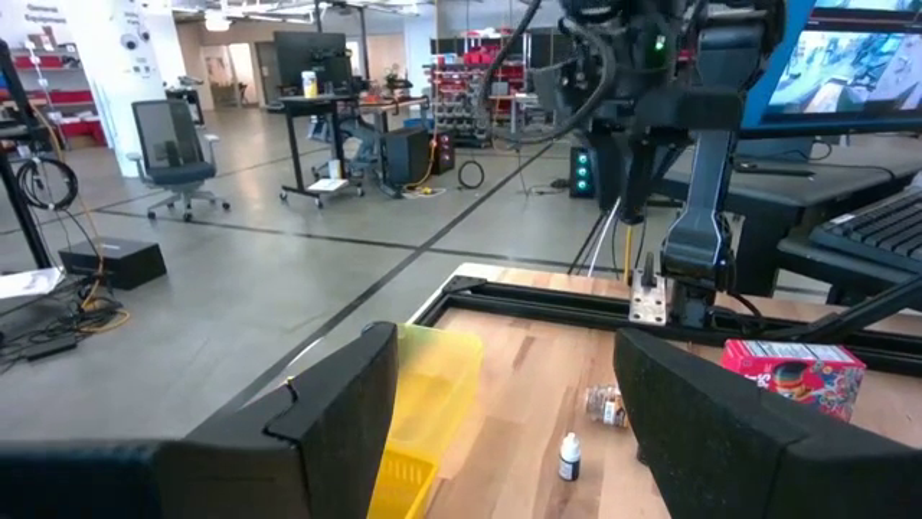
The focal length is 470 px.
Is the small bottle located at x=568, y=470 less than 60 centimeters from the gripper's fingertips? Yes.
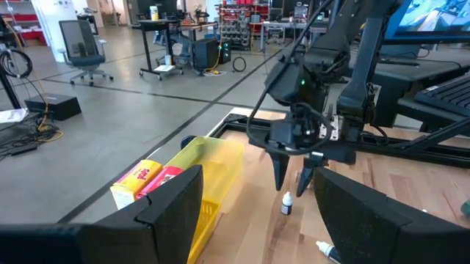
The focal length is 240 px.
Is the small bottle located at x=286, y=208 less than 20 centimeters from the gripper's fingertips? No.
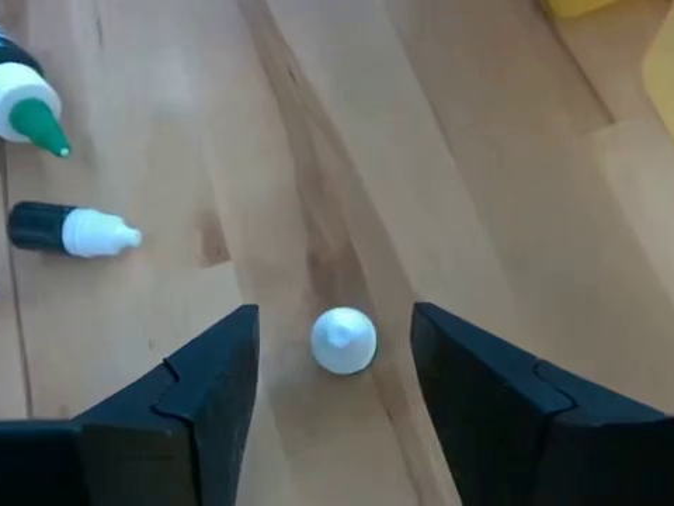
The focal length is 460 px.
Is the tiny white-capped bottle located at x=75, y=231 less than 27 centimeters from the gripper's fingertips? Yes.
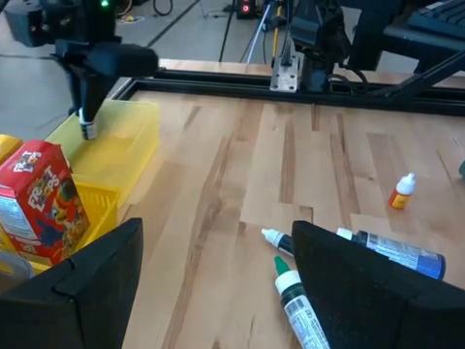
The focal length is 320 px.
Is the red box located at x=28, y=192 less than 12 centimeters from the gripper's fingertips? No.
